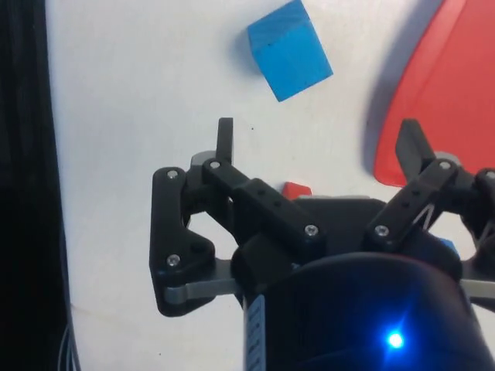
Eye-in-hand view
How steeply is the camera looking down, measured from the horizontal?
about 52°

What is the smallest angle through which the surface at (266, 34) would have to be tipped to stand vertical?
about 1°

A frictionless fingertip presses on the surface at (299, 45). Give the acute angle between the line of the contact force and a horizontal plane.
about 88°

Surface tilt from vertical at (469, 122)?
about 90°

